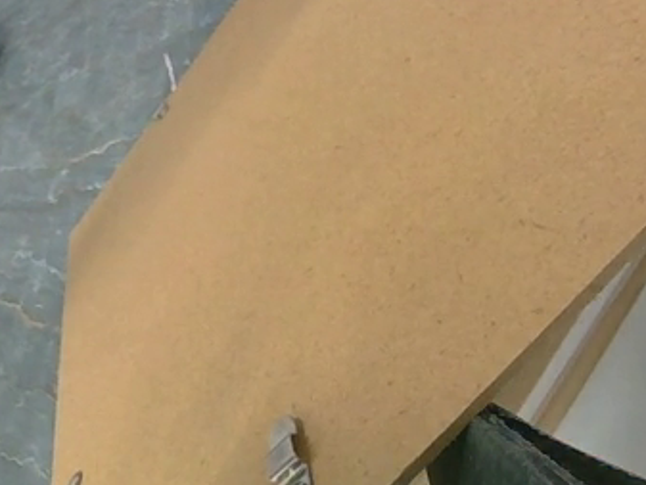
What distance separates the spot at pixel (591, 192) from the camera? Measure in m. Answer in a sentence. The spot at pixel (591, 192) sits 0.13 m from the camera.
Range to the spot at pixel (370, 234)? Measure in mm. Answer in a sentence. In this image, the depth of the spot at pixel (370, 234) is roughly 171 mm.
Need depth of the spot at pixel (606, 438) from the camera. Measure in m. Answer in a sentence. The depth of the spot at pixel (606, 438) is 0.22 m.
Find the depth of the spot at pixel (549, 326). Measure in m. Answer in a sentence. The z-distance from the camera to the spot at pixel (549, 326) is 0.12 m.
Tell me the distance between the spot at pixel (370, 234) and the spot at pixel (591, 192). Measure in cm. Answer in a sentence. The vector from the spot at pixel (370, 234) to the spot at pixel (591, 192) has a length of 5 cm.
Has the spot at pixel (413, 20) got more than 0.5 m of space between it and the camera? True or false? False
